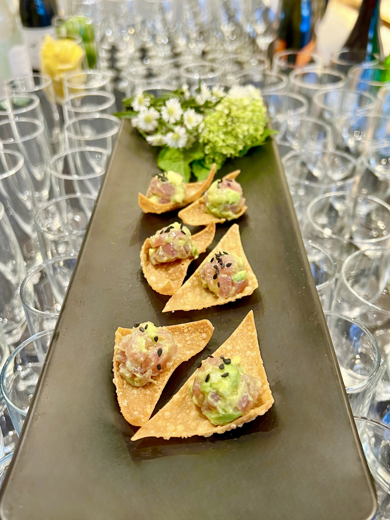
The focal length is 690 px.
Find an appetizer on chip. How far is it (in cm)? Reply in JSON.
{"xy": [218, 391], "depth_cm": 31.9}
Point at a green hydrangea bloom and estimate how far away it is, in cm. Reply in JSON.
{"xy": [233, 125], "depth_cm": 51.4}
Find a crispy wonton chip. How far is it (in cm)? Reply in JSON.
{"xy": [192, 414], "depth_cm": 32.6}
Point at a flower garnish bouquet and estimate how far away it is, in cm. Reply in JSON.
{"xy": [199, 127], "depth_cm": 52.7}
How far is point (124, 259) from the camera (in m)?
0.419
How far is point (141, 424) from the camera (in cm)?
32.1
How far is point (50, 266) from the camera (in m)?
0.417
